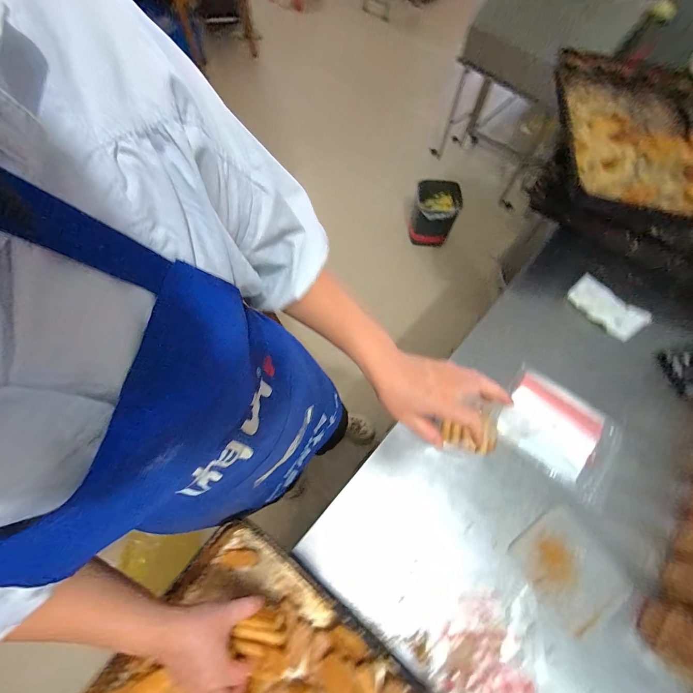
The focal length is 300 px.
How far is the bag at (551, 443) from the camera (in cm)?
57.0
